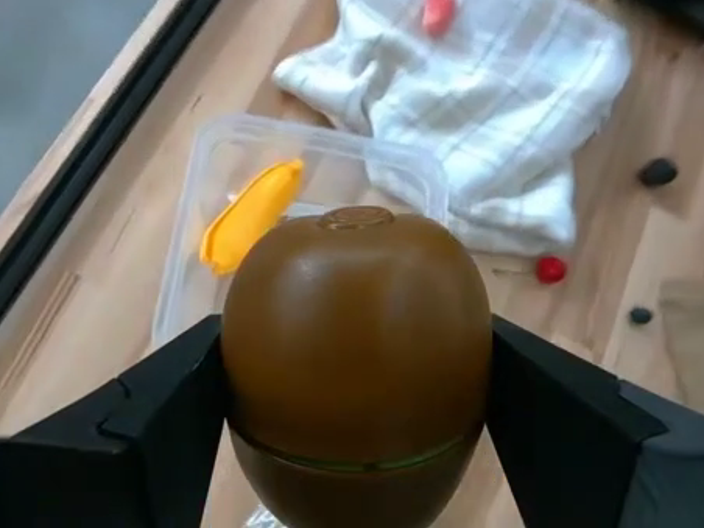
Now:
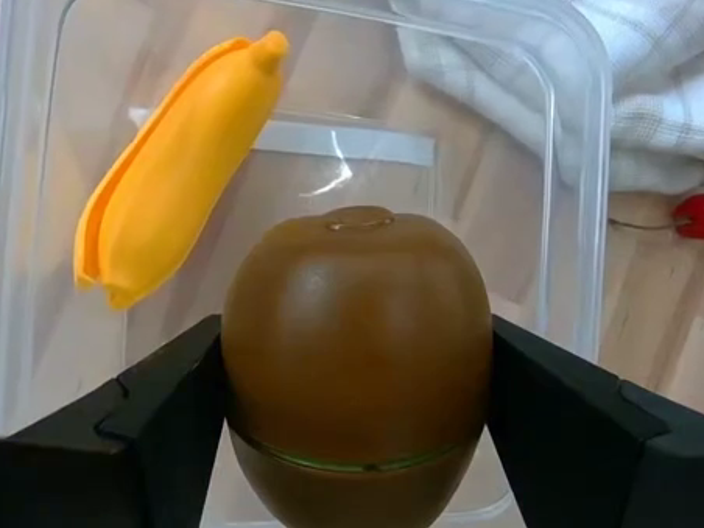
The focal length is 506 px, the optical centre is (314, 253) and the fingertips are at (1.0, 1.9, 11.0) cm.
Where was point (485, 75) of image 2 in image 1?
[411, 185]
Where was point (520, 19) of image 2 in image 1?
[420, 162]
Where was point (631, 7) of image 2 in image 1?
[486, 153]
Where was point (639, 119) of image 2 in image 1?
[496, 209]
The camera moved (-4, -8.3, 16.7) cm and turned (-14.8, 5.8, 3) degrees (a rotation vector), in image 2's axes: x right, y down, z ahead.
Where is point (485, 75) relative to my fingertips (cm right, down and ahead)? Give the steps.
In image 1: (411, 185)
Lens distortion: small
With the camera's turn undone = (411, 185) rotated by (14.8, -5.8, -3) degrees = (356, 42)
Parallax in x = 356 - 485 = -129 px
Pixels from centre = 356 - 314 = 42 px
Depth = (focal length * move right - pixels from centre * move ahead) / parallax = (506 * (-4) - 42 * 16.7) / (-129) = (-2024 - 701.4) / (-129) = -2725.4 / (-129) = 21.1 cm
Right of the camera = (x - centre x) * depth / focal length = (485 - 314) * 21.1 / 506 = 7.1 cm
Down from the camera = (y - centre y) * depth / focal length = (75 - 253) * 21.1 / 506 = -7.4 cm
From the fingertips = (right, down, depth) - fingertips = (7.1, -7.4, 21.1) - (1.0, 1.9, 11.0) = (6.1, -9.3, 10.1) cm
Would closing now pinch that exact spot? no
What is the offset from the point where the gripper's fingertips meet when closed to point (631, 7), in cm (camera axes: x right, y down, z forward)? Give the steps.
In image 1: (486, 153)
Lens distortion: small
With the camera's turn undone = (486, 153) rotated by (14.8, -5.8, -3) degrees = (434, 3)
Parallax in x = 434 - 631 = -197 px
Pixels from centre = 434 - 314 = 120 px
Depth = (focal length * move right - pixels from centre * move ahead) / parallax = (506 * (-4) - 120 * 16.7) / (-197) = (-2024 - 2004) / (-197) = -4028 / (-197) = 20.4 cm
Right of the camera ≈ 13.0 cm
Down from the camera ≈ -10.1 cm
From the fingertips = (right, down, depth) - fingertips = (13.0, -10.1, 20.4) - (1.0, 1.9, 11.0) = (12.0, -12.0, 9.4) cm
Would closing now pinch that exact spot? no
